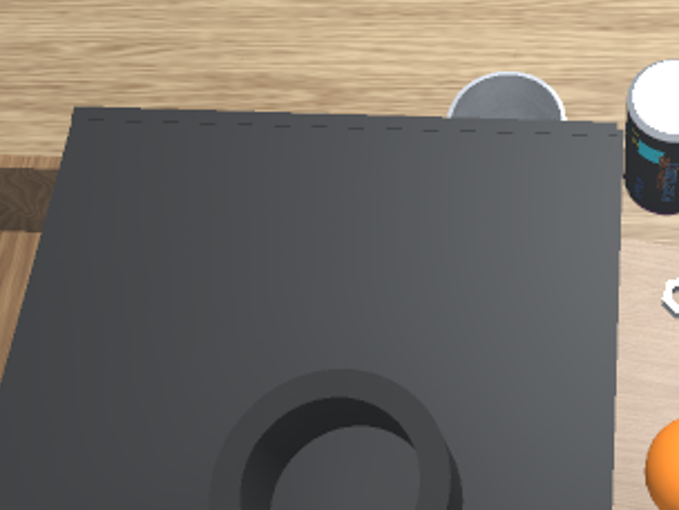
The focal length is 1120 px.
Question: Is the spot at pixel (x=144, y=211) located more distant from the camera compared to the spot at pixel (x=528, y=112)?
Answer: no

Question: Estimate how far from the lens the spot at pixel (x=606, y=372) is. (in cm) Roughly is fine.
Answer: 53cm

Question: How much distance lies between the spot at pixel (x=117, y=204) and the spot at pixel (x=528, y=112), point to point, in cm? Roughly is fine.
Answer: 35cm

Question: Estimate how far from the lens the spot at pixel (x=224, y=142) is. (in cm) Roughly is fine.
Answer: 62cm

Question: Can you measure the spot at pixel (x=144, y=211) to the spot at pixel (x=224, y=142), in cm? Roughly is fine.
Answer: 5cm

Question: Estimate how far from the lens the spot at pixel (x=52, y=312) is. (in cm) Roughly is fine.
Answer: 60cm

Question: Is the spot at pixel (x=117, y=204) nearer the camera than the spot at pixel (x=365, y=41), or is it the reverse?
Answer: the spot at pixel (x=117, y=204)

